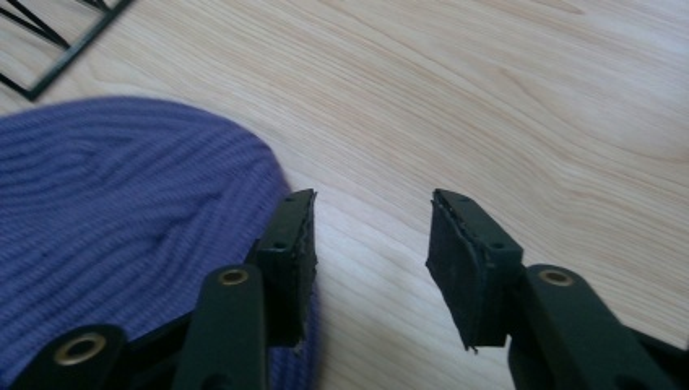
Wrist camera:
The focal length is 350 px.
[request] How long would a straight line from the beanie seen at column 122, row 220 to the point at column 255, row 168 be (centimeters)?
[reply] approximately 6.3 cm
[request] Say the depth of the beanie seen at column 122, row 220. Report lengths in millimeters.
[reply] approximately 157 mm
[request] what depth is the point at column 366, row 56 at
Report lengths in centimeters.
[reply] approximately 18.8 cm
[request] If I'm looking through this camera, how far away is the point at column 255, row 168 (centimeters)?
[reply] approximately 16.4 cm
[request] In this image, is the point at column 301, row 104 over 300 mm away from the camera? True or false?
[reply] false
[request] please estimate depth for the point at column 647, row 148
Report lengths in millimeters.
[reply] approximately 169 mm
